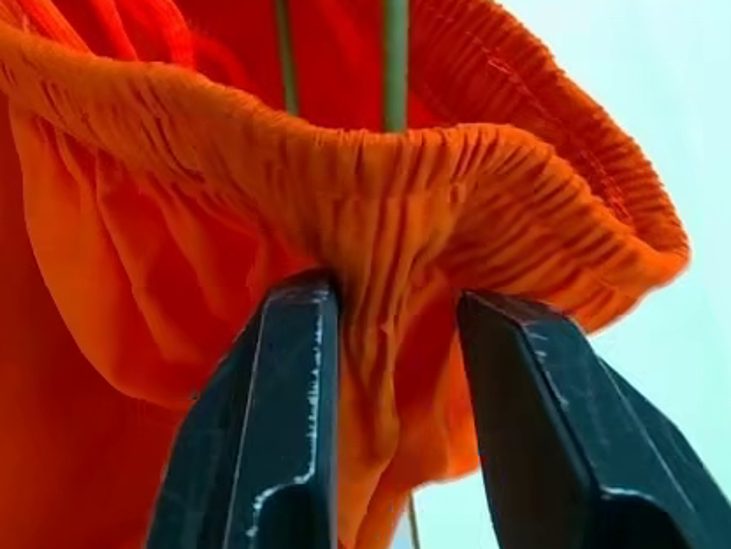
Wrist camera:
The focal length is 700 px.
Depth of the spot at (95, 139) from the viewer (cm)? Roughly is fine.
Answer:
11 centimeters
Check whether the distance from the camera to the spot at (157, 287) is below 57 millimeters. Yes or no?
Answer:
No
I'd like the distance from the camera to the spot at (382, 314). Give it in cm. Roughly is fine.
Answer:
10 centimeters
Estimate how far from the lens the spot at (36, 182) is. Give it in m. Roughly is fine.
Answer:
0.12 meters
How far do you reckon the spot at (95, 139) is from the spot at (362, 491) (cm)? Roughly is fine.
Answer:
7 centimeters
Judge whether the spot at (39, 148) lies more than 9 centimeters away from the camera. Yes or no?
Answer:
Yes
